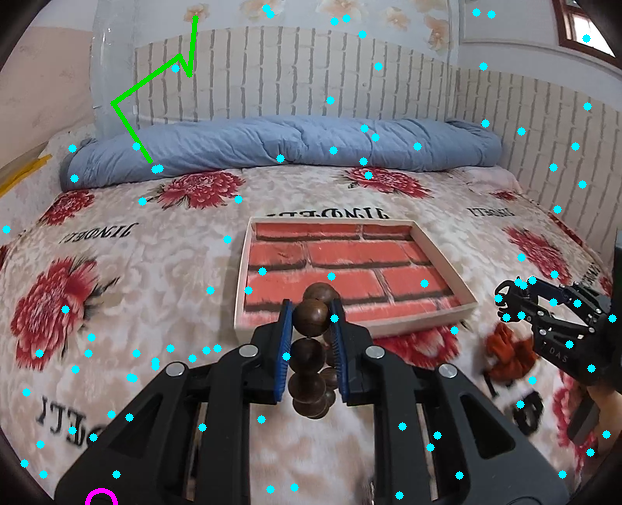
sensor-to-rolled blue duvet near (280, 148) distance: 29.3 in
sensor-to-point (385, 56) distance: 36.9 in
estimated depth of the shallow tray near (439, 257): 15.1 in
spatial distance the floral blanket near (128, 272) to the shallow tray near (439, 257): 21.4 in
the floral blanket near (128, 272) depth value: 12.6 in
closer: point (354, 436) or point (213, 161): point (354, 436)
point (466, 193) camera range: 29.8 in
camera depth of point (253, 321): 11.1 in
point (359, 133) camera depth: 32.6 in
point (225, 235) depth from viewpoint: 16.9 in
